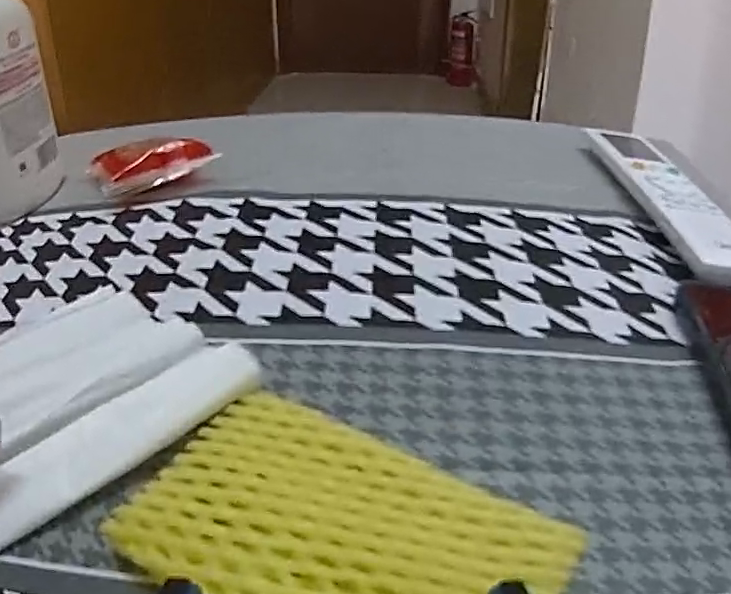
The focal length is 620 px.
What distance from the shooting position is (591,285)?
268mm

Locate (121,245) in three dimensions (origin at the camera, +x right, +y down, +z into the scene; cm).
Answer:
(-12.5, -3.1, 30.2)

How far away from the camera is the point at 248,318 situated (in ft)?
0.800

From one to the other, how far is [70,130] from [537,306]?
1.439m

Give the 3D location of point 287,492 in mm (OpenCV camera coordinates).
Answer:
(-21, 53, 160)

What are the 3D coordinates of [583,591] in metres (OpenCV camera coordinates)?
(0.060, 0.076, 0.142)

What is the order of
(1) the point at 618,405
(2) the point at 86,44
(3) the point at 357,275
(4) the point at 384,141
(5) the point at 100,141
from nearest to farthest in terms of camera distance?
1. (1) the point at 618,405
2. (3) the point at 357,275
3. (4) the point at 384,141
4. (5) the point at 100,141
5. (2) the point at 86,44

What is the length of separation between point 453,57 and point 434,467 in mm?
3620

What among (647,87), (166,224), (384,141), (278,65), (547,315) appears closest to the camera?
(547,315)

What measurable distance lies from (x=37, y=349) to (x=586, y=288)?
0.233m

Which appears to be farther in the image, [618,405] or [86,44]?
[86,44]

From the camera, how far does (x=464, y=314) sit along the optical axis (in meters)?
0.245

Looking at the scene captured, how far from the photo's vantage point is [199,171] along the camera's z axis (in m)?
0.377

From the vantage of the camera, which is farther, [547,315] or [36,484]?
[547,315]

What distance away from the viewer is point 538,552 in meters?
0.145

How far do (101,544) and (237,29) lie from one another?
303.9 centimetres

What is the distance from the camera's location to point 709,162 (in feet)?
3.883

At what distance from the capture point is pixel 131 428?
0.575ft

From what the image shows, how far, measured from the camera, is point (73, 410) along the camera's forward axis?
0.184 m

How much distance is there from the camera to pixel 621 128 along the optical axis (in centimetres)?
123.9

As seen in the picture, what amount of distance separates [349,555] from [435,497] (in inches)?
1.20

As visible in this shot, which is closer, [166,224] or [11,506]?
[11,506]

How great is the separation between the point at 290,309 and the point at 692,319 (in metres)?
0.168
